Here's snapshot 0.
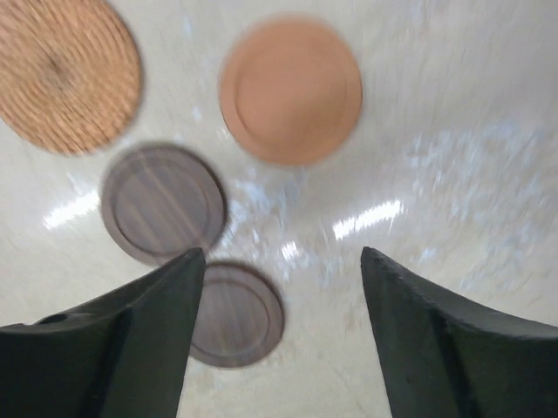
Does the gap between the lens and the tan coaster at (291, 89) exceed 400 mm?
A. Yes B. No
B. No
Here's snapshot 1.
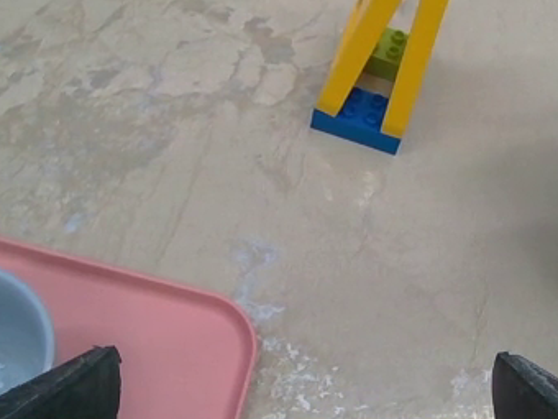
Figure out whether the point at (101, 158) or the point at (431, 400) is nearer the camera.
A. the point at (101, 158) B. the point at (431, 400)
B. the point at (431, 400)
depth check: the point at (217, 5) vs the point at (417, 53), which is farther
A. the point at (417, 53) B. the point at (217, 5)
B. the point at (217, 5)
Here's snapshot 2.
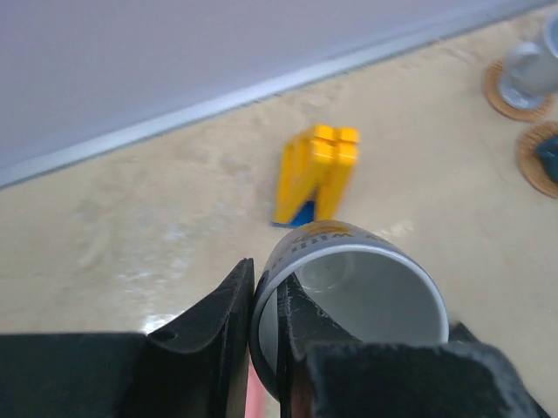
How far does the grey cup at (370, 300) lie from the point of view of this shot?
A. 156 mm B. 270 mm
A. 156 mm
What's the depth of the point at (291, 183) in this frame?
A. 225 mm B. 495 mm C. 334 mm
C. 334 mm
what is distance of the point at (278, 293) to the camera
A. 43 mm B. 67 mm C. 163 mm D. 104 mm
D. 104 mm
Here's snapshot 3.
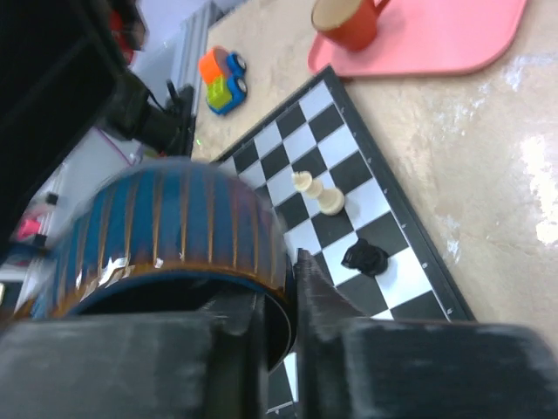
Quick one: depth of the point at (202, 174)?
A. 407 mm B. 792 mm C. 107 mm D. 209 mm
C. 107 mm
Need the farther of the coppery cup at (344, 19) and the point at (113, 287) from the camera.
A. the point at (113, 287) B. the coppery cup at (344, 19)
B. the coppery cup at (344, 19)
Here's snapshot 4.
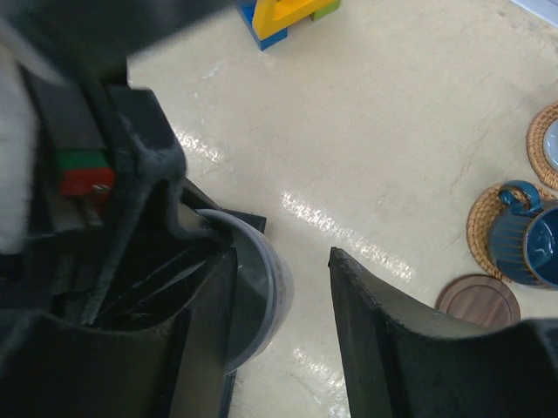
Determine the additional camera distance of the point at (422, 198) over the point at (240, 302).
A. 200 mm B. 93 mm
A. 200 mm
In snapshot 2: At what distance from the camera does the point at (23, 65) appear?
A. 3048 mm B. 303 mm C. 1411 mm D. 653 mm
B. 303 mm
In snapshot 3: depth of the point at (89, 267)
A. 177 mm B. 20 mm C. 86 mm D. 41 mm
C. 86 mm
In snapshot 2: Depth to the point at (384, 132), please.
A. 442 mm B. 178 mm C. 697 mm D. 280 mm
A. 442 mm
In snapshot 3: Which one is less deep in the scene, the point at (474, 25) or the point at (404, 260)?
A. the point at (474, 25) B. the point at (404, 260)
B. the point at (404, 260)
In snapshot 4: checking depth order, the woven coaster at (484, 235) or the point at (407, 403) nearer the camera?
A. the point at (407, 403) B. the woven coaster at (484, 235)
A. the point at (407, 403)
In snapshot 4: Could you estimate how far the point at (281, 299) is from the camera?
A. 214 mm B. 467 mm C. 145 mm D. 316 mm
C. 145 mm
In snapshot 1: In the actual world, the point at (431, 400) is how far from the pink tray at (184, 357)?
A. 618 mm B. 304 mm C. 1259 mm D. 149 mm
D. 149 mm
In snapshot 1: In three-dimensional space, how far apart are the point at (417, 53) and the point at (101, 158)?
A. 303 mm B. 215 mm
B. 215 mm
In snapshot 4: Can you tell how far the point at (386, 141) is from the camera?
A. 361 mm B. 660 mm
A. 361 mm
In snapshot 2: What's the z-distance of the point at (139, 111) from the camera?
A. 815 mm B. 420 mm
B. 420 mm
